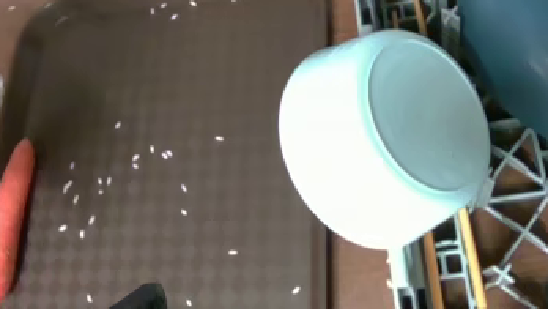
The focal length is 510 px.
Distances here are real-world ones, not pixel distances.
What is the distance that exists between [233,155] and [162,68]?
110mm

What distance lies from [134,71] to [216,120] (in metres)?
0.098

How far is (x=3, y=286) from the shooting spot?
44.6 centimetres

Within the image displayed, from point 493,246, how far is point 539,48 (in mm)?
144

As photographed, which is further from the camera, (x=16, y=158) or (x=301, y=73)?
(x=16, y=158)

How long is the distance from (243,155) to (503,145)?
20.2cm

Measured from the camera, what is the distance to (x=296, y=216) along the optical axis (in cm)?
39.5

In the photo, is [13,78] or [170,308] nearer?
[170,308]

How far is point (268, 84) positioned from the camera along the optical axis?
433 mm

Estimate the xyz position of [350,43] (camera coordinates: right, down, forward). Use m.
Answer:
(0.039, -0.056, 0.252)

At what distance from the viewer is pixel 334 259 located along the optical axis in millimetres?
380

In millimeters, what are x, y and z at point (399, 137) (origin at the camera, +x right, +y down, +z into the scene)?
(58, -8, 229)

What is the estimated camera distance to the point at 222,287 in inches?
15.76

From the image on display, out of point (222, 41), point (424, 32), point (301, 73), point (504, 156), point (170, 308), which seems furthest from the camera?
point (222, 41)

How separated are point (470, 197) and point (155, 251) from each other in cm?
26.7

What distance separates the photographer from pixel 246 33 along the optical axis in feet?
1.487

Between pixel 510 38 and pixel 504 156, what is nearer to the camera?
pixel 510 38

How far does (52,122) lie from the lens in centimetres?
49.3

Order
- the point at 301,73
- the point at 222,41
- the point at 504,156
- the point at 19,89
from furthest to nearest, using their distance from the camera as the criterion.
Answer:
the point at 19,89, the point at 222,41, the point at 504,156, the point at 301,73

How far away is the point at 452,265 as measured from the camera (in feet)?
1.111

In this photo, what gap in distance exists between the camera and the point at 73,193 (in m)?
0.465

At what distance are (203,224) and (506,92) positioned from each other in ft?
0.817

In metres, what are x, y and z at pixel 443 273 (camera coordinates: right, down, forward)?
(0.115, 0.081, 0.337)
